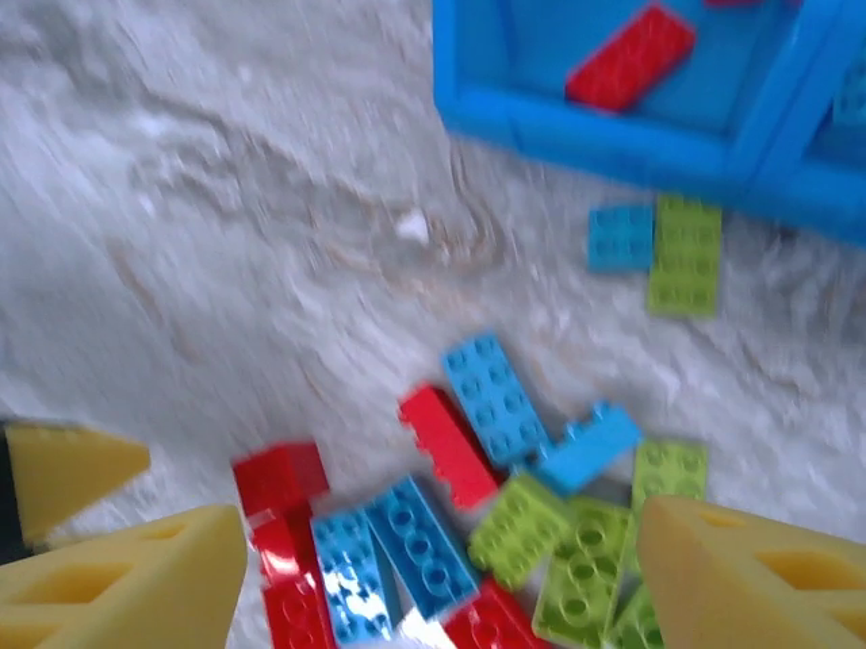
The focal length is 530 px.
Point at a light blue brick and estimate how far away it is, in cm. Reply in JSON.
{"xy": [491, 395], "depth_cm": 26.9}
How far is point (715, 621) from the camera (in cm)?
7.0
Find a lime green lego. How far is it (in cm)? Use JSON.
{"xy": [528, 521], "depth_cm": 23.4}
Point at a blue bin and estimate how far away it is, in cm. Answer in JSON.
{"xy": [725, 162], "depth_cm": 22.4}
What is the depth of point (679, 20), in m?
0.275
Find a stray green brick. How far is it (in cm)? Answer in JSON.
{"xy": [636, 629], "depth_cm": 23.2}
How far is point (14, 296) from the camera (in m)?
0.387
